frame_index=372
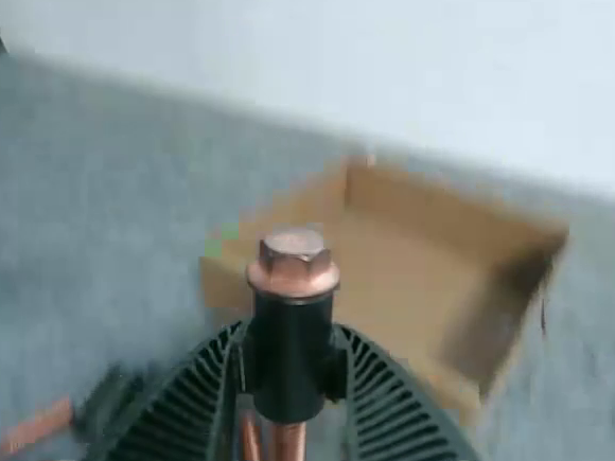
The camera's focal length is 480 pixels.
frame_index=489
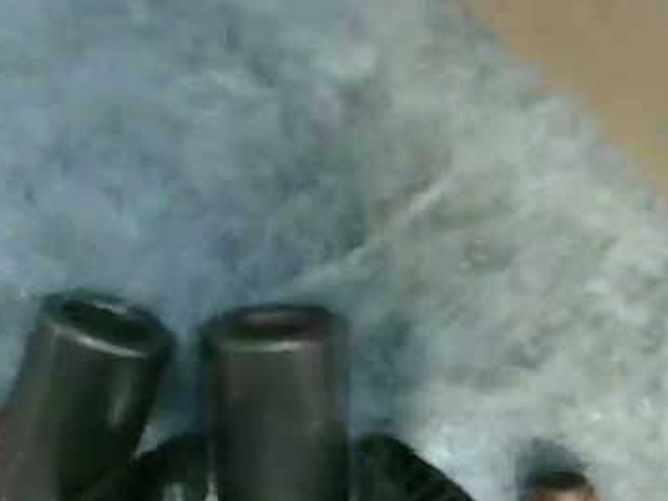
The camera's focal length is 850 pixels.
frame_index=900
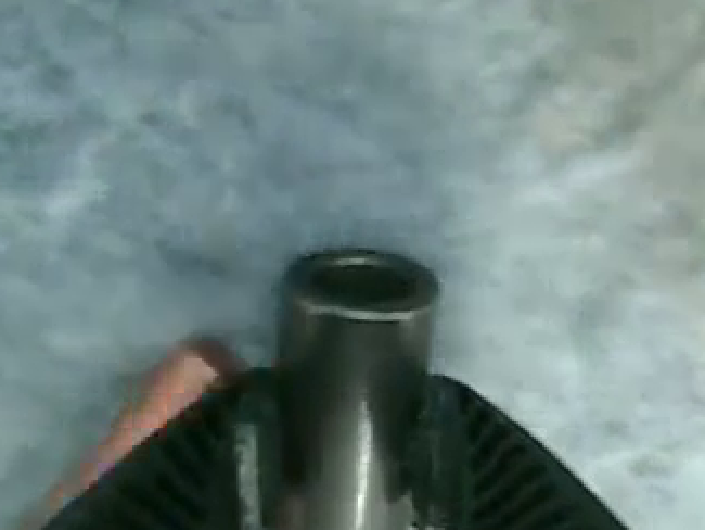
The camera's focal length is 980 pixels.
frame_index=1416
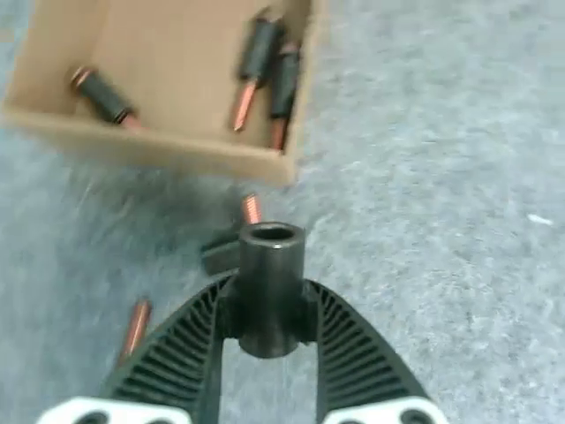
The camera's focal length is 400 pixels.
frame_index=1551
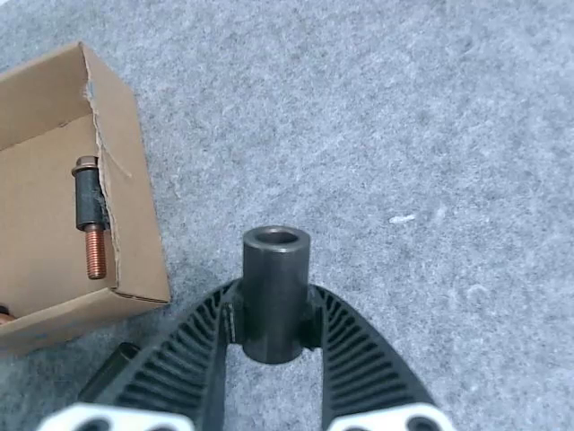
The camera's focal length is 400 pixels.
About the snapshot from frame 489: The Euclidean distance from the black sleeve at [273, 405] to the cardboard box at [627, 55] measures 5.5 centimeters.
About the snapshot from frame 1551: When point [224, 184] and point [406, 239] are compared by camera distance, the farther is point [224, 184].
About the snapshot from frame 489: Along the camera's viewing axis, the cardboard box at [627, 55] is 7.9 centimeters out.
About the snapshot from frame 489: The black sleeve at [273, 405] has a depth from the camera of 10.3 centimeters.
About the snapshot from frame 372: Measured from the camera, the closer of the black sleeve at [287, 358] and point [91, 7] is the black sleeve at [287, 358].
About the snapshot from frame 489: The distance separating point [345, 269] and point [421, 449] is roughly 2.8 centimeters.
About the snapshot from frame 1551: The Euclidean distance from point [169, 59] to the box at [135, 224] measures 12.8 centimeters.
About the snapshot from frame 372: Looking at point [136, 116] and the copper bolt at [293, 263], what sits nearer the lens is the copper bolt at [293, 263].
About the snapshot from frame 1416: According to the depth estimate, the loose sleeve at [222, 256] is 21.9 centimeters from the camera.
